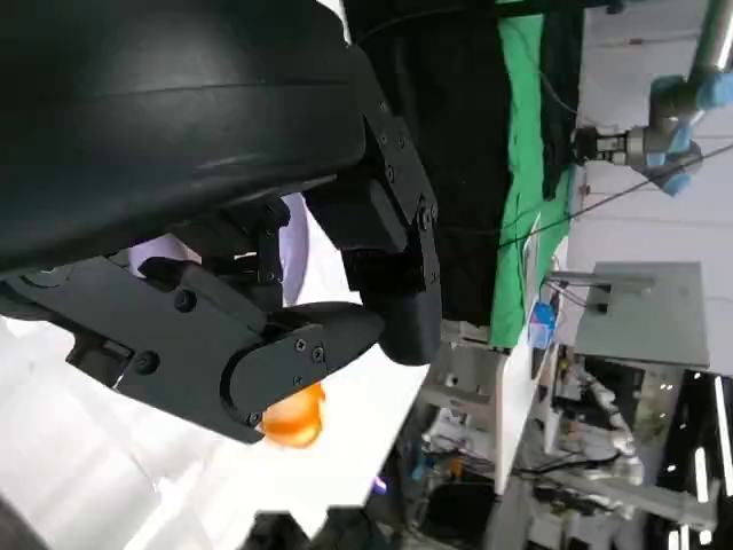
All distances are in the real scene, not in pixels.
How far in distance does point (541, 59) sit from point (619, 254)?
1.335 metres

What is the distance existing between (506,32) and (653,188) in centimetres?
138.6

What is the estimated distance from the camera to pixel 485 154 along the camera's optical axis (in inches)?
35.44

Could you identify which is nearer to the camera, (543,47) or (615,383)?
(543,47)

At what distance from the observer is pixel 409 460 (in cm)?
129.9

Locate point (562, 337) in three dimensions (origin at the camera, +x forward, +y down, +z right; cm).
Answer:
(225.7, 30.5, 95.5)

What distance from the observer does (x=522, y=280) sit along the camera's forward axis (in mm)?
1043

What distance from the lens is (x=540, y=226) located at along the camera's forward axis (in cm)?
116.4

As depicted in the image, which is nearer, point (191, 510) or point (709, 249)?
point (191, 510)

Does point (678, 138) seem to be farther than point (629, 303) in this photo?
No

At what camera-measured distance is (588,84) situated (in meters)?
1.728

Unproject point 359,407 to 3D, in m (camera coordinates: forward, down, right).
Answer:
(0.634, 0.184, -0.019)

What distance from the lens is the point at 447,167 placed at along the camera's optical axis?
37.34 inches

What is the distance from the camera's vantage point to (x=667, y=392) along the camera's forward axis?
4.880 metres

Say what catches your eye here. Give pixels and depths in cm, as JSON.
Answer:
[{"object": "pumpkin", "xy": [292, 419], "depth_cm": 45.4}]

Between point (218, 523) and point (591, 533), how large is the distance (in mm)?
3431

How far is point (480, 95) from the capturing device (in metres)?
0.849

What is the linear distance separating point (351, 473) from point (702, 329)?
1.120 meters
